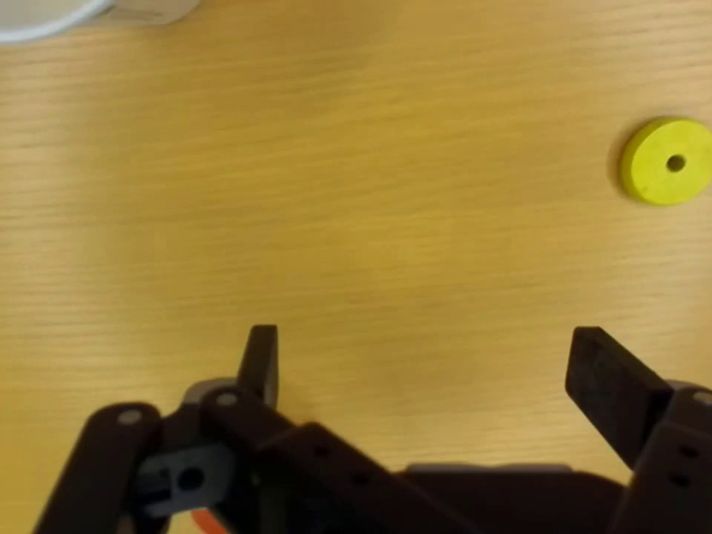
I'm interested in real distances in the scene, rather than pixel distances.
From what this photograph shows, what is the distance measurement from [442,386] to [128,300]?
6.46 inches

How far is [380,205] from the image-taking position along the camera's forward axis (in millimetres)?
251

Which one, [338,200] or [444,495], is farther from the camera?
[338,200]

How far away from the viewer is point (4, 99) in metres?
0.233

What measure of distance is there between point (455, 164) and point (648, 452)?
0.560 ft

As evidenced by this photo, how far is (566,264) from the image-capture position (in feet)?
0.860

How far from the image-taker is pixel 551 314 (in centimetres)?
27.0

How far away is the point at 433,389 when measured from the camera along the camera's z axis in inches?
11.13

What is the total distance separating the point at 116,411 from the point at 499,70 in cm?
20.2

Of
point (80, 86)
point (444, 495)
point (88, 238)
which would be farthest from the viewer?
point (88, 238)

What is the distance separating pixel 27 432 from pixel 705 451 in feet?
1.017

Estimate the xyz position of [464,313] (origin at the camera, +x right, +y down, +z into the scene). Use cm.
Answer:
(5.3, 2.3, 26.9)

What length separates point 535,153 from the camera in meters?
0.245

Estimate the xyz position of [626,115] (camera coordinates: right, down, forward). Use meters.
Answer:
(0.115, -0.065, 0.241)

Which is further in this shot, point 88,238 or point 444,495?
point 88,238

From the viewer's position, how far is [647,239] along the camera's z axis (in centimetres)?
25.9

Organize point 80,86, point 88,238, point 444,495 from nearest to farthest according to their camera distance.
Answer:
point 444,495 < point 80,86 < point 88,238

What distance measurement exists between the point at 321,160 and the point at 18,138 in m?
0.137

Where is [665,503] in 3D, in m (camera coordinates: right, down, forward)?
(0.044, 0.034, 0.081)

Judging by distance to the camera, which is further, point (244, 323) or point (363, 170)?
point (244, 323)

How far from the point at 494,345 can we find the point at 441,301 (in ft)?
0.119

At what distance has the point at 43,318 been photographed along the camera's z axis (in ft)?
0.873

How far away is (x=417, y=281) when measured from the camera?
0.865ft
